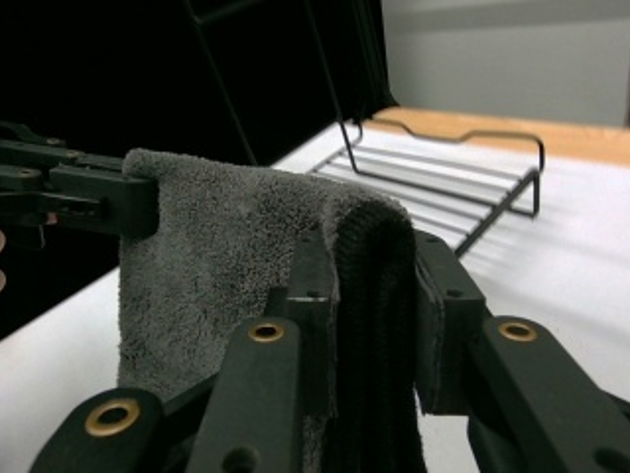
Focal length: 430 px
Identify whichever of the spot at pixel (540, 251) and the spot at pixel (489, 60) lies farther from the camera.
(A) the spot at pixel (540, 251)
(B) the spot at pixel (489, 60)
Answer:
B
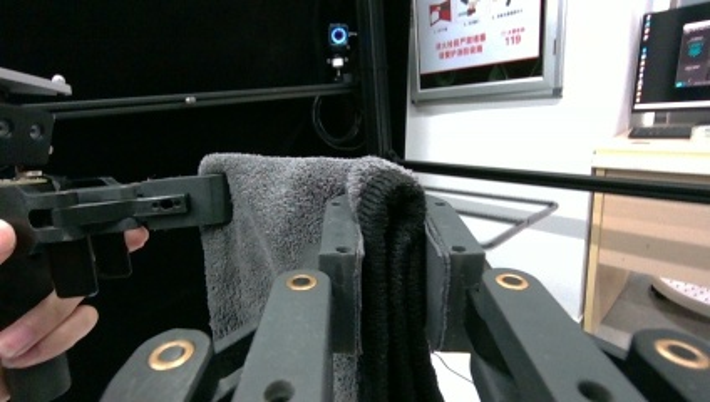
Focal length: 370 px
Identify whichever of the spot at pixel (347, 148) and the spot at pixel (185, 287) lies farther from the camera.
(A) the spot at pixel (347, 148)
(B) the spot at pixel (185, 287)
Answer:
A
